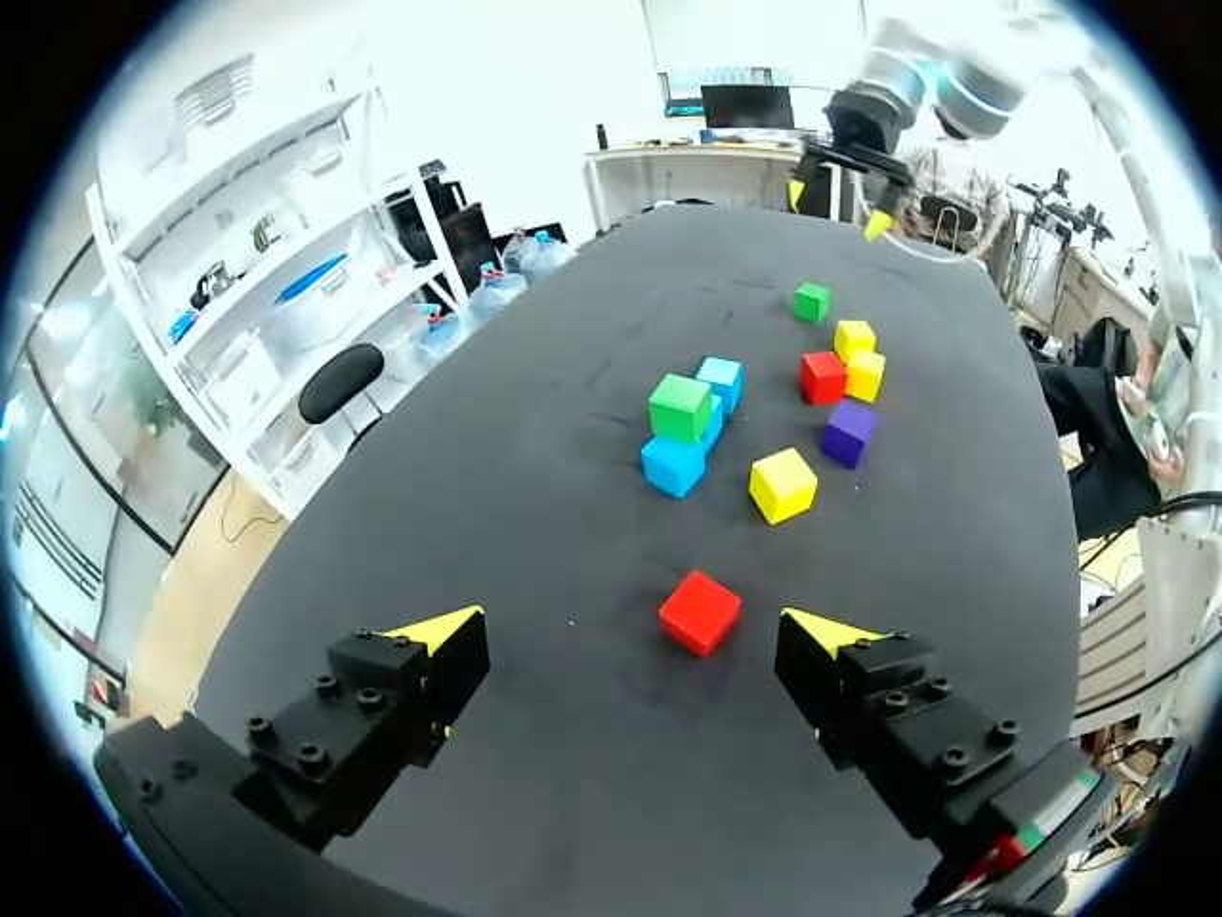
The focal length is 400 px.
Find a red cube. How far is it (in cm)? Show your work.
Location: (701, 612)
Edges: (678, 641), (721, 584)
Size in the image = sqrt((721 - 678)^2 + (641 - 584)^2) = 71 px
True size: about 3.5 cm
Depth = focal length * true size / size in the image = 400 * 3.5 / 71 = 19.7 cm
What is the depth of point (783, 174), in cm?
218.0
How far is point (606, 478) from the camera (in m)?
0.286
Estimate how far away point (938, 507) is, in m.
0.220
